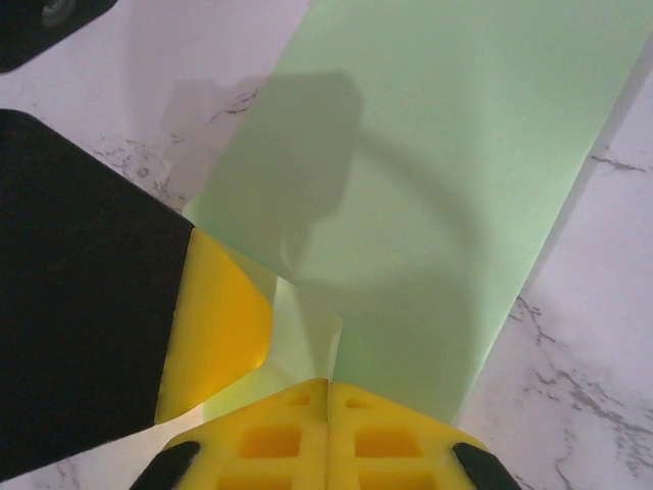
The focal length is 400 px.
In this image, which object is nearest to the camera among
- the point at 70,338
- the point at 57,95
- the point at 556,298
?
the point at 70,338

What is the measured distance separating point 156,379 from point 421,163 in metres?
0.080

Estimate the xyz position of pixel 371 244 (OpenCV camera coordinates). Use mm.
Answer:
(12, -1, 105)

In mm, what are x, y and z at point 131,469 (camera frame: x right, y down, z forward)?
(-55, 62, 112)

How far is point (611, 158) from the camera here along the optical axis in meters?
0.090

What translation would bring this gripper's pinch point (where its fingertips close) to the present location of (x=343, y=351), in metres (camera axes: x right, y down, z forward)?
(0.004, -0.010, 0.006)

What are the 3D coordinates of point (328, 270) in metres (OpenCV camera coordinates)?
(0.000, 0.006, 0.107)

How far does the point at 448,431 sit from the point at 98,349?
0.059 m

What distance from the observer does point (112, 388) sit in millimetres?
65

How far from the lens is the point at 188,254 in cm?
7.5

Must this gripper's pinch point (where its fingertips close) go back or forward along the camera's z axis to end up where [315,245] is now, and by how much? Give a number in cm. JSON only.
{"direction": "forward", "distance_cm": 1.7}

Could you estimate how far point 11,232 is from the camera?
6.0 centimetres

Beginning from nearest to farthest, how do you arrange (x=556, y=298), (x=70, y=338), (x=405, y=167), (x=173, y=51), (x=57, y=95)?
(x=70, y=338) < (x=556, y=298) < (x=405, y=167) < (x=173, y=51) < (x=57, y=95)

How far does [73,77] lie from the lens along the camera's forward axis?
0.177 meters

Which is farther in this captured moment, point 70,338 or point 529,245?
point 529,245

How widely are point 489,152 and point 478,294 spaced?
0.036m

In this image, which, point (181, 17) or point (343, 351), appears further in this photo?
point (181, 17)

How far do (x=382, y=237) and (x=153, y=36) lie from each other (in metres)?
0.135

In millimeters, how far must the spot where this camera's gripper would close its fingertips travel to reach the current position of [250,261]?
46

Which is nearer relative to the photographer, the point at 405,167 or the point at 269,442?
the point at 269,442

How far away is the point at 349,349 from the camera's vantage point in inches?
3.90

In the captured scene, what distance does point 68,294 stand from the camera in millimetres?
63

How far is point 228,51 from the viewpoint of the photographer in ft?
0.477

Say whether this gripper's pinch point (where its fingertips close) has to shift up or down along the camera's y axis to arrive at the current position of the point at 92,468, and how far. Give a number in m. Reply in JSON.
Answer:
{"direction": "down", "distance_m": 0.028}

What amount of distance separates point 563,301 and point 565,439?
0.090 ft

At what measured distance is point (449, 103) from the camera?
108mm

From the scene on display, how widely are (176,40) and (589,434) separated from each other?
0.596ft
